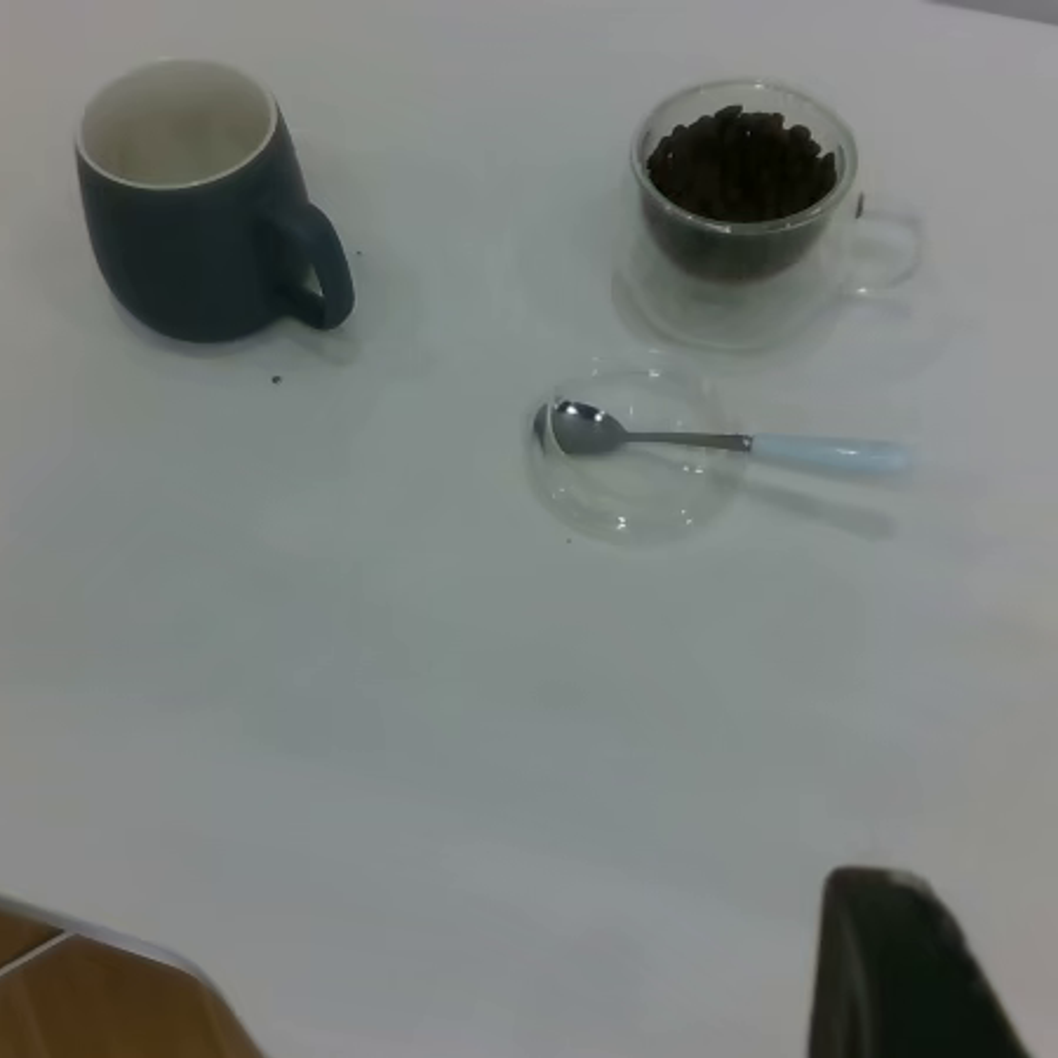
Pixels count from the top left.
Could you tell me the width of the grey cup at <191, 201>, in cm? About 9.3 cm
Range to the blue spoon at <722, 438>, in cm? About 57.5 cm
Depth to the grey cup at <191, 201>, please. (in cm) About 54.3 cm
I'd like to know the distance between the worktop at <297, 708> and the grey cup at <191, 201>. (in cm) About 19.6 cm
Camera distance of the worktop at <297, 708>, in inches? About 20.5 in
